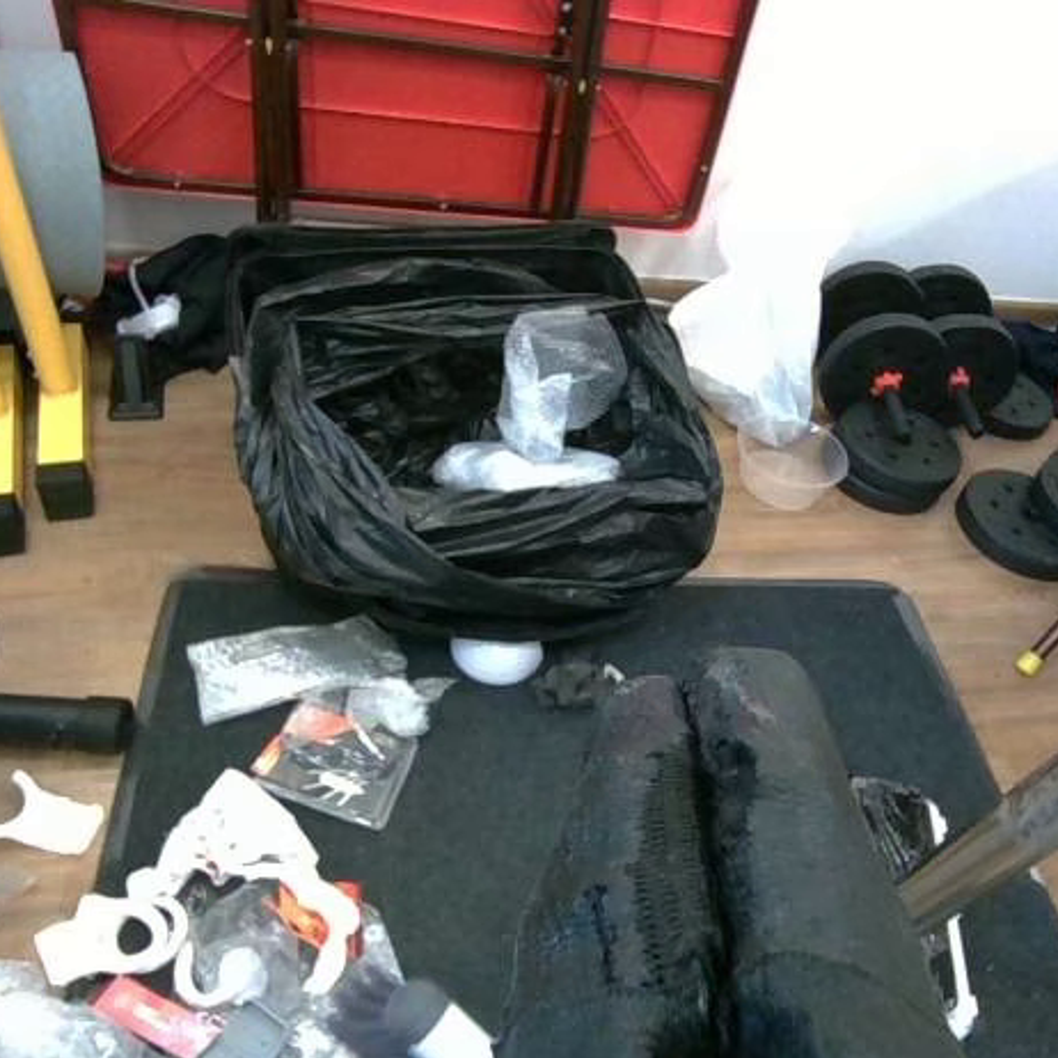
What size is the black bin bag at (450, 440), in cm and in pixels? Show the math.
Real size ≈ 45.2 cm
Edge pixels: (237, 440), (711, 440)
Apparent size = 711 - 237 = 474 px
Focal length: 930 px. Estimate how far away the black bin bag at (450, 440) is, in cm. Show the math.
Distance from the camera = focal length × real size / apparent size = 930 × 45.2 / 474 = 88.7 cm
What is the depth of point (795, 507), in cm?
124.8
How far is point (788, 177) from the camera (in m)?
1.357
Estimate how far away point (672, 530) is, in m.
0.935
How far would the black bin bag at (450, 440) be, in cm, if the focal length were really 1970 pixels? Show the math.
Distance from the camera = focal length × real size / apparent size = 1970 × 45.2 / 474 = 187.9 cm
